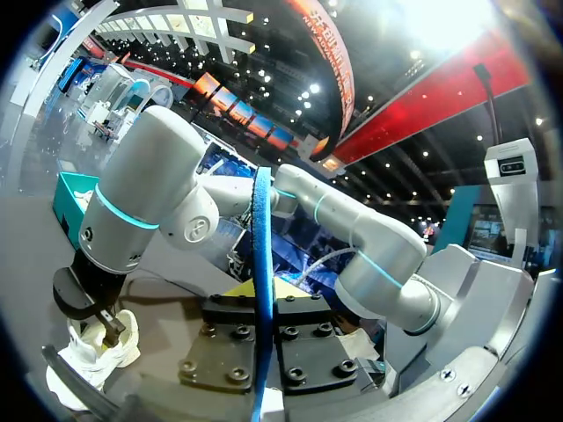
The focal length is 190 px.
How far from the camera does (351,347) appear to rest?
146.1 cm

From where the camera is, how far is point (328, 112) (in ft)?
17.010

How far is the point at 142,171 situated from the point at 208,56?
768.0 cm

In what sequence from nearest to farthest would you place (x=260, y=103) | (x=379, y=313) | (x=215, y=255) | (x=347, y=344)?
1. (x=379, y=313)
2. (x=347, y=344)
3. (x=215, y=255)
4. (x=260, y=103)

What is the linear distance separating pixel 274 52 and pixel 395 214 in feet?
25.667

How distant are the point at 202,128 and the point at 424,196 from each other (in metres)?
8.993

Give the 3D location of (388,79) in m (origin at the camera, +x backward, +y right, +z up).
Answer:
(-2.952, 2.665, 3.074)

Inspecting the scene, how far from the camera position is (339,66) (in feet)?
9.975

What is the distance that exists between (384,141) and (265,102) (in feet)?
15.275

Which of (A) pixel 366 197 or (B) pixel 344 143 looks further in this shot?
(A) pixel 366 197

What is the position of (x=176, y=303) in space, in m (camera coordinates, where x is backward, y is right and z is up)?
(-0.497, -0.325, -0.309)

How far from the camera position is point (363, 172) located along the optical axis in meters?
6.746

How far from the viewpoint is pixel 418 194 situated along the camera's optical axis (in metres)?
5.645

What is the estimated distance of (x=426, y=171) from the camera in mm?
4502

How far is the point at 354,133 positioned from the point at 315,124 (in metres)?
1.758

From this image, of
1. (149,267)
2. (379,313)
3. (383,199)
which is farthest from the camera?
(383,199)

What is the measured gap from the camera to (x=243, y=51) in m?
3.829

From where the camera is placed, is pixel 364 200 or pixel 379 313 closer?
pixel 379 313

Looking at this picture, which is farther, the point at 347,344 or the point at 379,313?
the point at 347,344

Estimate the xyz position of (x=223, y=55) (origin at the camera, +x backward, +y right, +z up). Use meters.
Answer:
(-4.111, -1.606, 4.772)

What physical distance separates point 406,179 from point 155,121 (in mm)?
7382

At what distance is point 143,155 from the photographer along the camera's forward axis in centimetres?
12.9

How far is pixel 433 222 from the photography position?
5556mm
